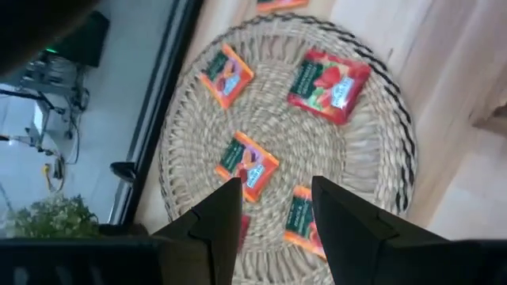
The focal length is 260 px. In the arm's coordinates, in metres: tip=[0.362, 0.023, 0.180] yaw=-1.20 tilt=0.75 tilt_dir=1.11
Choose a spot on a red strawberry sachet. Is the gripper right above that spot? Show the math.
Red strawberry sachet: at (331, 77)
Spot straight below the gripper: (360, 190)
Error right in the picture ≈ -0.017 m
Error up in the picture ≈ 0.119 m
Picture right, in the arm's axes = (cos(yaw), sin(yaw)) = (cos(-1.20), sin(-1.20)) = (0.362, -0.932)
Picture up, in the arm's axes = (-sin(yaw), cos(yaw)) = (0.932, 0.362)
Move = error right × picture right + error up × picture up = -0.017 × (0.362, -0.932) + 0.119 × (0.932, 0.362) = (0.105, 0.059) m
Target = tip + move = (0.362, 0.023) + (0.105, 0.059) = (0.467, 0.082) m
Distance to move = √(0.105² + 0.059²) = 0.120 m
Lined up (within 0.02 m)? 0.120 ≥ 0.02, so no
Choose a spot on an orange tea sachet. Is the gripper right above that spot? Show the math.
Orange tea sachet: at (249, 163)
Spot straight below the gripper: (360, 190)
Error right in the picture ≈ -0.130 m
Error up in the picture ≈ 0.035 m
Picture right, in the arm's axes = (cos(yaw), sin(yaw)) = (cos(-1.20), sin(-1.20)) = (0.362, -0.932)
Picture up, in the arm's axes = (-sin(yaw), cos(yaw)) = (0.932, 0.362)
Move = error right × picture right + error up × picture up = -0.130 × (0.362, -0.932) + 0.035 × (0.932, 0.362) = (-0.014, 0.134) m
Target = tip + move = (0.362, 0.023) + (-0.014, 0.134) = (0.348, 0.157) m
Distance to move = √((-0.014)² + 0.134²) = 0.135 m
Lined up (within 0.02 m)? 0.135 ≥ 0.02, so no
